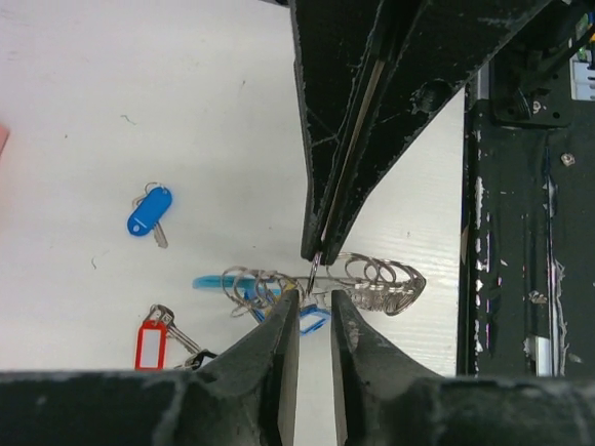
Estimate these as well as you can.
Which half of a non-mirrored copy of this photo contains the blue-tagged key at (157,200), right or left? left
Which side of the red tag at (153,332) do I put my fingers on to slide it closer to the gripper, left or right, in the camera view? left
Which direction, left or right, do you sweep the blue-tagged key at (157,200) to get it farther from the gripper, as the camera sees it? left
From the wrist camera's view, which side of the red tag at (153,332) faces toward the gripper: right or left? right
